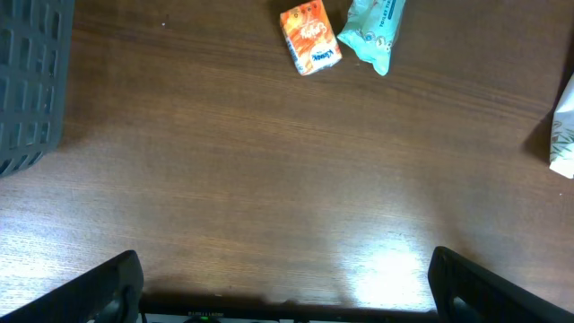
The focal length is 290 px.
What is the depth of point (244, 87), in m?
0.367
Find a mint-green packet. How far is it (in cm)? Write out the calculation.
Location: (369, 32)
Edges: (346, 25), (395, 38)
Size in the image = √((395 - 346)² + (38 - 25)²) = 51 px
Actual size ≈ 6.1 cm
Depth = focal length × actual size / size in the image = 290 × 6.1 / 51 = 34.7 cm
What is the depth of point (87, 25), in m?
0.332
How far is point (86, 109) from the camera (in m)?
0.342
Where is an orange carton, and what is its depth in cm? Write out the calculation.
Location: (306, 26)
Edges: (288, 46), (331, 29)
Size in the image = √((331 - 288)² + (46 - 29)²) = 46 px
Actual size ≈ 5.5 cm
Depth = focal length × actual size / size in the image = 290 × 5.5 / 46 = 34.7 cm
